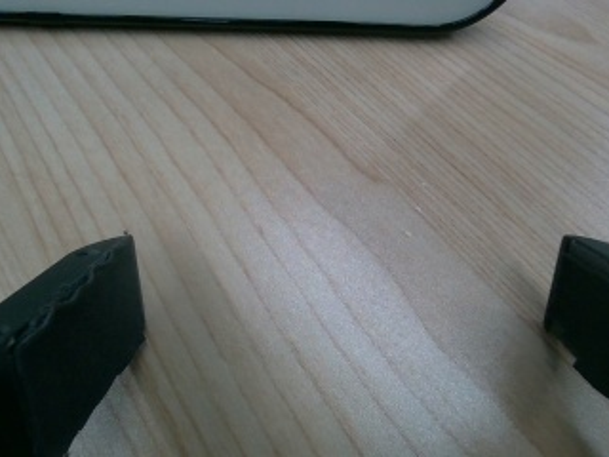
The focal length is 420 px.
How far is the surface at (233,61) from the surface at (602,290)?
11.6 centimeters
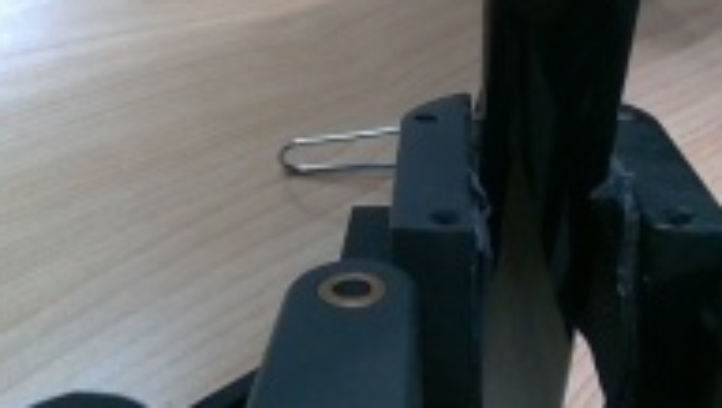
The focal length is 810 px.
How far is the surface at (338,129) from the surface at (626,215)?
22.6 centimeters
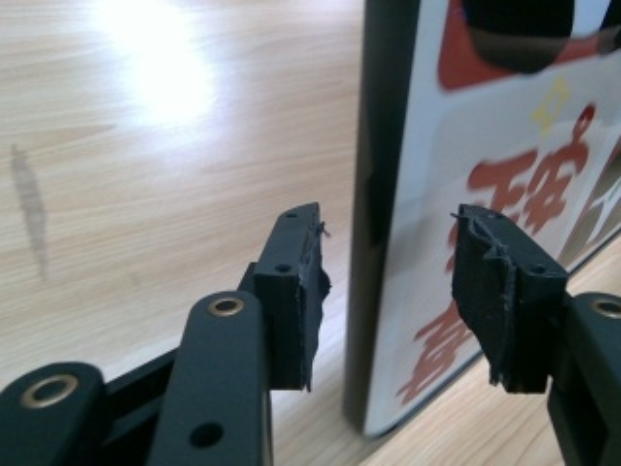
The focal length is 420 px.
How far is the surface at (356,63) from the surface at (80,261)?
27.2 centimeters
